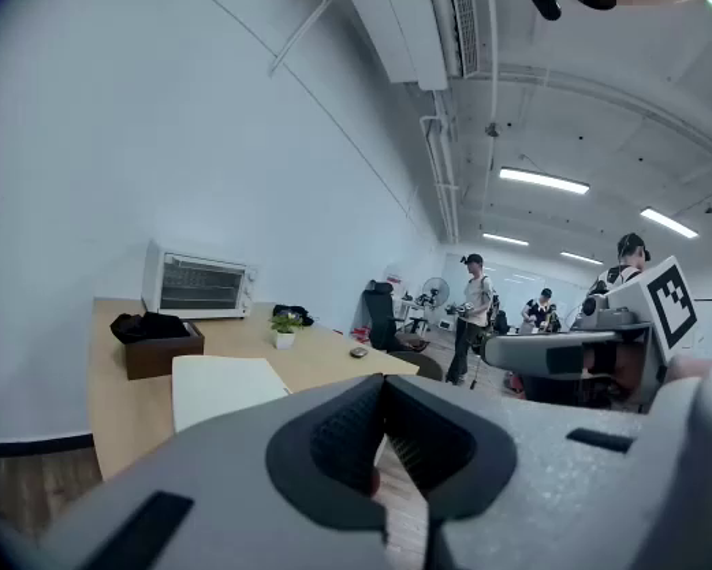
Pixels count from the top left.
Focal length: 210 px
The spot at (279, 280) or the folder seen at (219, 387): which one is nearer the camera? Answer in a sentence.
Pretty sure it's the folder seen at (219, 387).
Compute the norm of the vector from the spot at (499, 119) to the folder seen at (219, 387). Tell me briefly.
Roughly 3.69 meters in a straight line.
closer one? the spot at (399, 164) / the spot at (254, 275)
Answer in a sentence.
The spot at (254, 275) is closest.
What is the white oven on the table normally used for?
It is normally used for toasting, baking or heating food.
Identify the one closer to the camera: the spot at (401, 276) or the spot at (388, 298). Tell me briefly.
Going with the spot at (388, 298).
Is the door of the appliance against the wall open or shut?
The appliance's door is shut.
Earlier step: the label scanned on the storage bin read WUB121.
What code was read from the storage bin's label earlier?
The code read from the storage bin's label was WUB121.
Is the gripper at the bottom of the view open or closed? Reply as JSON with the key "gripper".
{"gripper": "closed"}
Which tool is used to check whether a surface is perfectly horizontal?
A spirit level
